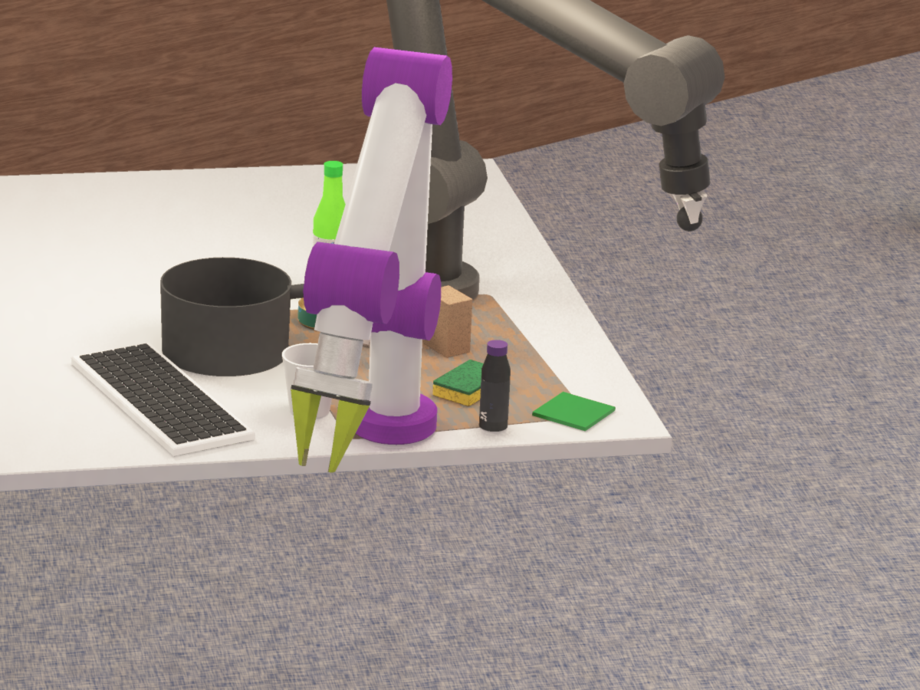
The camera is separated from the tile seen at x=573, y=411 by 4.48 metres.
The estimated depth of the keyboard seen at x=162, y=399 from the camera is 4.43 metres.
Measured from the camera, the closer of point x=162, y=401 and point x=717, y=207 is point x=162, y=401.
Measured from the camera, the closer of point x=299, y=37 and point x=291, y=355 is point x=291, y=355.
